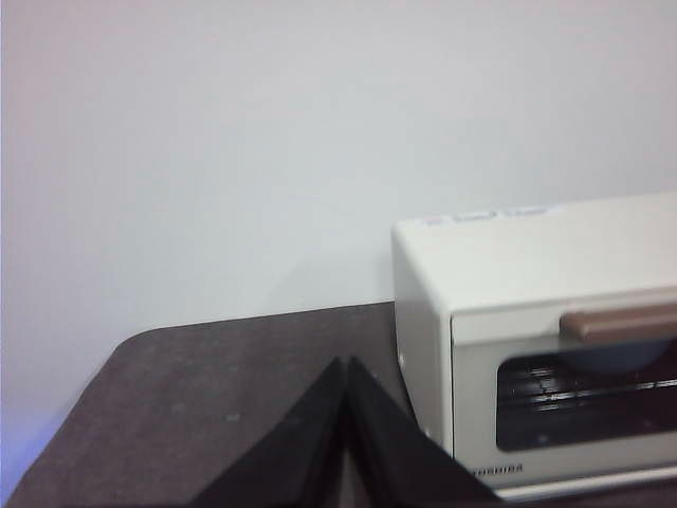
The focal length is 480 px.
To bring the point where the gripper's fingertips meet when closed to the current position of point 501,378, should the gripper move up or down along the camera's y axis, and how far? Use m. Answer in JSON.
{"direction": "down", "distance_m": 0.060}

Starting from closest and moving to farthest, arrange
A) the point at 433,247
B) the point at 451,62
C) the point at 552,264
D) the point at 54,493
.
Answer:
the point at 552,264, the point at 433,247, the point at 54,493, the point at 451,62

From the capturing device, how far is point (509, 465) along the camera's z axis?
0.381 meters

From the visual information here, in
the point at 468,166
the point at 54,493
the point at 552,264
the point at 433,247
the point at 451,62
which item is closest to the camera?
the point at 552,264

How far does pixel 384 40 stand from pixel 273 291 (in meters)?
0.406

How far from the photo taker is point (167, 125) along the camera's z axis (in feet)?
2.209

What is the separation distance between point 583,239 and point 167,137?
0.547 meters

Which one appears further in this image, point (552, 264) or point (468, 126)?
point (468, 126)

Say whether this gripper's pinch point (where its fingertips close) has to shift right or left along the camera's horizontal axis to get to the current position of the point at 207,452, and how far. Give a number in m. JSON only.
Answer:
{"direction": "left", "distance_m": 0.147}

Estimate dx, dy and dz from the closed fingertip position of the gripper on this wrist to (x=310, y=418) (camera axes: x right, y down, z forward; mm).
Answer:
(-8, 1, -33)

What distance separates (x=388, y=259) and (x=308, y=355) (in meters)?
0.205

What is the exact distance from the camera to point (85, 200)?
698mm

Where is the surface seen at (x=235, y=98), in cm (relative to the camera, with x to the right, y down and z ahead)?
(-15.4, -21.6, 66.8)

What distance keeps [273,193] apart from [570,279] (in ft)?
1.552

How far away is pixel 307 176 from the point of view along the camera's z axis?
0.712m

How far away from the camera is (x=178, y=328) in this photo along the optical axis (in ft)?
2.552

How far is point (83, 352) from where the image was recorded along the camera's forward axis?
777mm

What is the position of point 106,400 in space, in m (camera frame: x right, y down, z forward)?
(-0.304, 0.185, 0.611)

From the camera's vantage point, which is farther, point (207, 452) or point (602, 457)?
point (207, 452)

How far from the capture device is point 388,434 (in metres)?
0.082

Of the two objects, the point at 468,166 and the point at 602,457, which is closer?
the point at 602,457

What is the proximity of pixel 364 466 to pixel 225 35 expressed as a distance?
2.189ft

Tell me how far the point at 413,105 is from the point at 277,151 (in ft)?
0.674

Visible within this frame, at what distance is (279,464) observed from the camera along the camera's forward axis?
7.6 cm

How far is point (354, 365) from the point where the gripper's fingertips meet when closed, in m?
0.012

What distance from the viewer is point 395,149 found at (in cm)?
70.7

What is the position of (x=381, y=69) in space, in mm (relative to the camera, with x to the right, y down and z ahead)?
(48, -257, 669)
